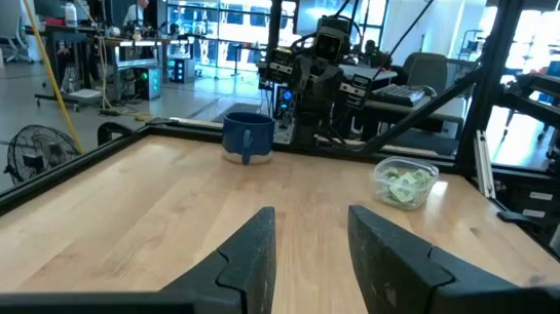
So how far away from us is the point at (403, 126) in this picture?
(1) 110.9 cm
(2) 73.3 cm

(2) 73.3 cm

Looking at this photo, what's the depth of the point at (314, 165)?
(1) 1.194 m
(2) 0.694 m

(2) 0.694 m

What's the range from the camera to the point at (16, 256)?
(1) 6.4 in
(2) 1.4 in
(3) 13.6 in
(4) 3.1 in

(3) 13.6 in

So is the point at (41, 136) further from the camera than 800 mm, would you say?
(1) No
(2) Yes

(2) Yes

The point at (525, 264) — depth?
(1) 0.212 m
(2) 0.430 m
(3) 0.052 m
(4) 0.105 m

(2) 0.430 m

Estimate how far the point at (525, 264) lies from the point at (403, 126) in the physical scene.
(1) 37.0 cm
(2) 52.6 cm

(1) 37.0 cm

